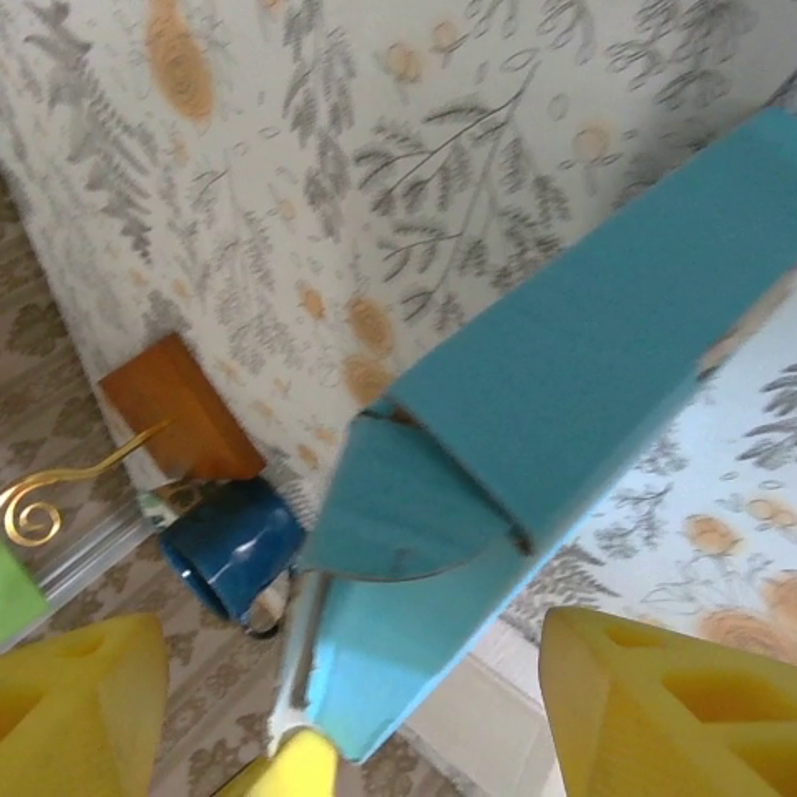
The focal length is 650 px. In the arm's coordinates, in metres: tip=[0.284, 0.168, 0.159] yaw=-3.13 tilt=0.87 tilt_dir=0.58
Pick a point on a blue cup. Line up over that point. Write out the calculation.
Blue cup: pixel (239, 538)
Spot straight below the gripper: (760, 218)
Offset right in the image: about -0.200 m
Offset up in the image: about -0.340 m
Image right, in the arm's axes = (cos(yaw), sin(yaw)) = (cos(-3.13), sin(-3.13)) = (-1.000, -0.012)
Image up, in the arm's axes = (-sin(yaw), cos(yaw)) = (0.012, -1.000)
Move = offset right * image right + offset up * image up = -0.200 * (-1.000, -0.012) + (-0.340) * (0.012, -1.000) = (0.196, 0.342) m
New position = tip + move = (0.284, 0.168) + (0.196, 0.342) = (0.480, 0.510) m
Distance to move = sqrt(0.196^2 + 0.342^2) = 0.394 m
Already lined up (within 0.02 m)? 0.394 >= 0.02, so no
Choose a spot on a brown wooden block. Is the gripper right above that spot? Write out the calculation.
Brown wooden block: pixel (160, 386)
Spot straight below the gripper: (760, 218)
Offset right in the image: about -0.315 m
Offset up in the image: about -0.279 m
Image right, in the arm's axes = (cos(yaw), sin(yaw)) = (cos(-3.13), sin(-3.13)) = (-1.000, -0.012)
Image up, in the arm's axes = (-sin(yaw), cos(yaw)) = (0.012, -1.000)
Move = offset right * image right + offset up * image up = -0.315 * (-1.000, -0.012) + (-0.279) * (0.012, -1.000) = (0.312, 0.283) m
New position = tip + move = (0.284, 0.168) + (0.312, 0.283) = (0.596, 0.451) m
Distance to move = sqrt(0.312^2 + 0.283^2) = 0.421 m
Lined up (within 0.02 m)? 0.421 >= 0.02, so no
